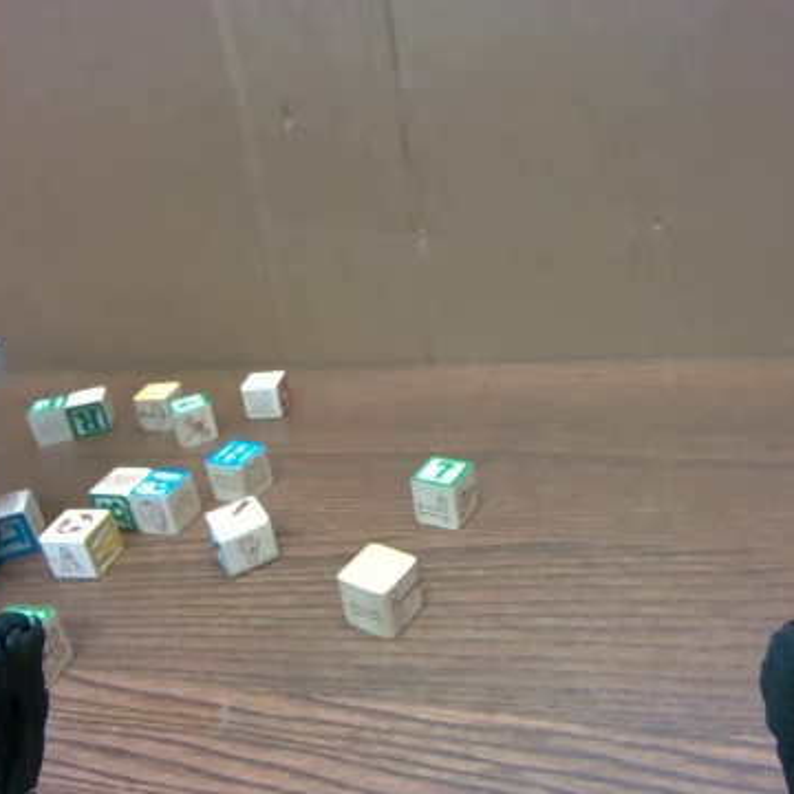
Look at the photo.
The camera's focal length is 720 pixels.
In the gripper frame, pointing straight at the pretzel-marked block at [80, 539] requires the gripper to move down.
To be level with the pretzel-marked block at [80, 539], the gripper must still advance 27 cm.
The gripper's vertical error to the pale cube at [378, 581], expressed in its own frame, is 15 cm down.
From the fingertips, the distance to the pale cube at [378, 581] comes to 26 cm.
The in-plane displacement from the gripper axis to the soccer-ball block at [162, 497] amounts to 16 cm to the left and 17 cm down.
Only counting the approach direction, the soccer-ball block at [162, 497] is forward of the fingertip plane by 30 cm.
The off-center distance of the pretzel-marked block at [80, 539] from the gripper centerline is 20 cm to the left.
